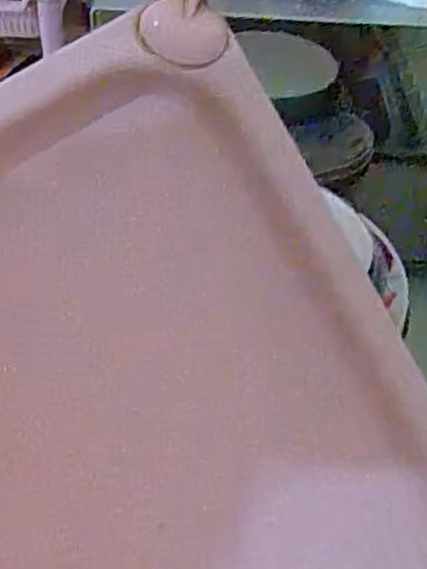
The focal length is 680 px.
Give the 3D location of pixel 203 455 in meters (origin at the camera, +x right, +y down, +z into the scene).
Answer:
(-0.006, 0.089, 0.364)

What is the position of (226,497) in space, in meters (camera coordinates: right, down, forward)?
(0.006, 0.113, 0.373)

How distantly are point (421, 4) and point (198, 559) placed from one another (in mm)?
429

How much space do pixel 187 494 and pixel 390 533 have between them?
10.8cm

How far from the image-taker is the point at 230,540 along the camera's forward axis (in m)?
0.38

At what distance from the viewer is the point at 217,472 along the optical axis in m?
0.37

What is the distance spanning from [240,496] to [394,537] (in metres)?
0.08

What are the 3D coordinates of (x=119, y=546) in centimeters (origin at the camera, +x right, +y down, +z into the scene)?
(-5.0, 13.8, 36.4)

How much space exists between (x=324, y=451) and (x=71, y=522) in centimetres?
13.6

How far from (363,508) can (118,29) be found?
0.27 meters

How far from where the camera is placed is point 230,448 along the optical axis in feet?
1.19

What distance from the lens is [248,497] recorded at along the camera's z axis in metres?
0.37

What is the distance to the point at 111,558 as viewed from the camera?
364 millimetres

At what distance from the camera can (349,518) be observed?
37.4 cm

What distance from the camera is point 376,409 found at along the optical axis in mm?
352

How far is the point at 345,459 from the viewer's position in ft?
1.20

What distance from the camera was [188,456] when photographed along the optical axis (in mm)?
363

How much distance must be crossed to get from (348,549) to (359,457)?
54 mm
